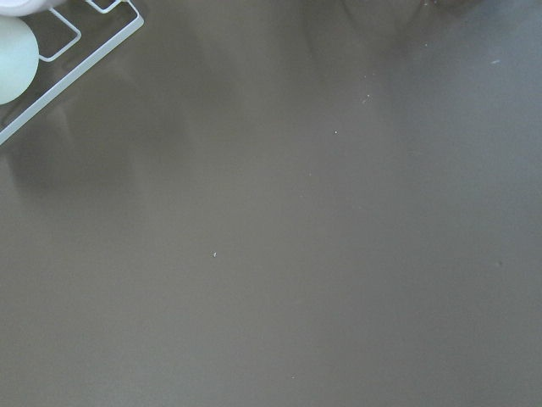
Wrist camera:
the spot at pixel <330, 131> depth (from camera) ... 15 inches
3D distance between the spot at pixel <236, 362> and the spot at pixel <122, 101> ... 11 inches
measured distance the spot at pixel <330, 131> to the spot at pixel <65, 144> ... 10 inches
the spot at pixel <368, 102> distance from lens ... 15 inches
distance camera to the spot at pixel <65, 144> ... 15 inches
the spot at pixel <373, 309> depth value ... 15 inches
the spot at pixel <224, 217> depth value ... 15 inches
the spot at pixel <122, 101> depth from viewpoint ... 15 inches
